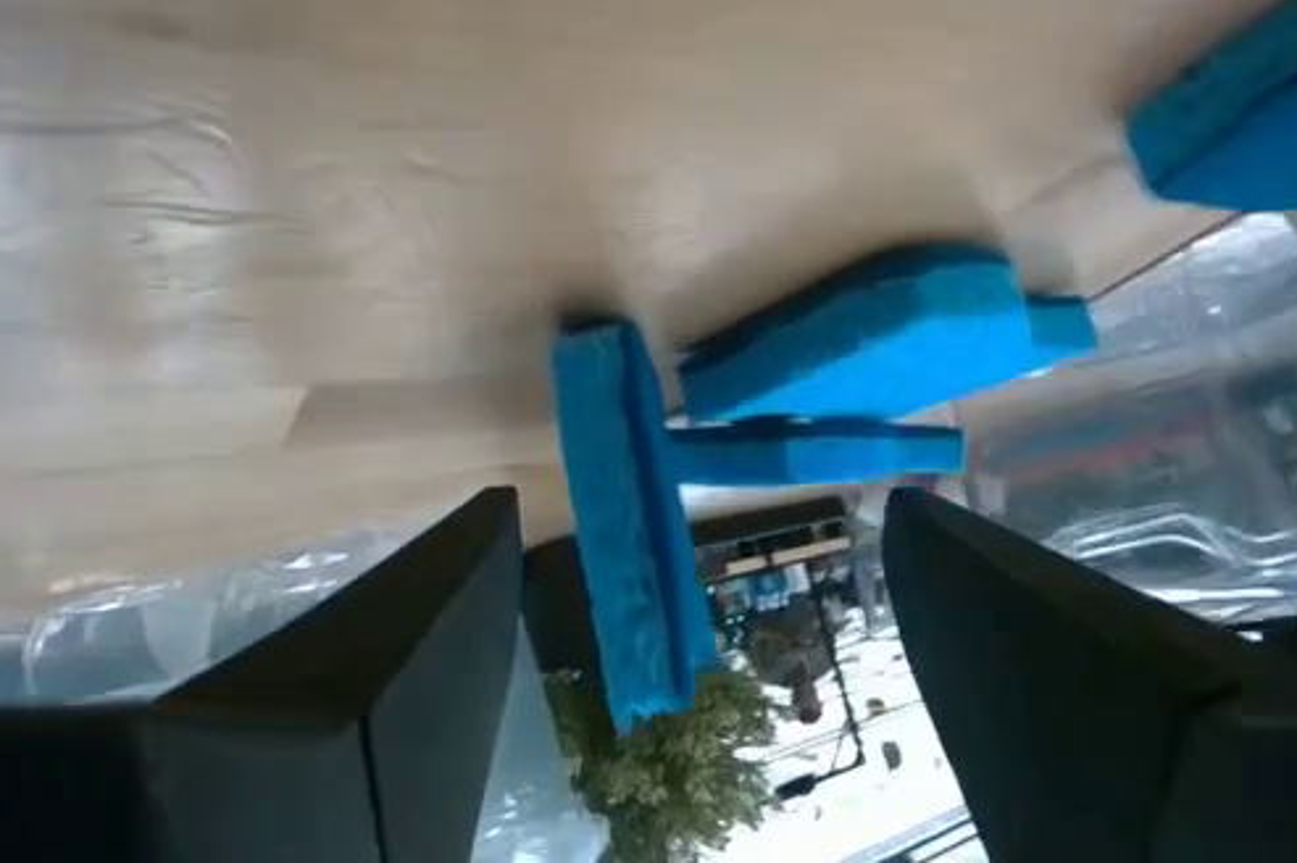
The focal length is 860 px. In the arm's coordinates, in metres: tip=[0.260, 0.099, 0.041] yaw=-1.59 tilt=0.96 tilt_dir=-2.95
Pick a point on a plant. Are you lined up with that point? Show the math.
Plant: at (666, 780)
Going straight down, the gripper lands at: (593, 222)
Offset right in the picture ≈ -0.003 m
Offset up in the picture ≈ -0.395 m
Picture right, in the arm's axes = (cos(yaw), sin(yaw)) = (cos(-1.59), sin(-1.59)) = (-0.019, -1.000)
Picture up, in the arm's axes = (-sin(yaw), cos(yaw)) = (1.000, -0.019)
Move = offset right · picture right + offset up · picture up = -0.003 · (-0.019, -1.000) + (-0.395) · (1.000, -0.019) = (-0.395, 0.011) m
New position = tip + move = (0.260, 0.099) + (-0.395, 0.011) = (-0.135, 0.110) m
Distance to move = √((-0.395)² + 0.011²) = 0.395 m
Lined up (within 0.02 m)? 0.395 ≥ 0.02, so no
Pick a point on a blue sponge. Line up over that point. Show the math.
Blue sponge: at (916, 327)
Going straight down, the gripper lands at: (593, 222)
Offset right in the picture ≈ 0.061 m
Offset up in the picture ≈ -0.049 m
Picture right, in the arm's axes = (cos(yaw), sin(yaw)) = (cos(-1.59), sin(-1.59)) = (-0.019, -1.000)
Picture up, in the arm's axes = (-sin(yaw), cos(yaw)) = (1.000, -0.019)
Move = offset right · picture right + offset up · picture up = 0.061 · (-0.019, -1.000) + (-0.049) · (1.000, -0.019) = (-0.050, -0.060) m
New position = tip + move = (0.260, 0.099) + (-0.050, -0.060) = (0.210, 0.039) m
Distance to move = √((-0.050)² + (-0.060)²) = 0.078 m
Lined up before the move (within 0.02 m)? 0.078 ≥ 0.02, so no
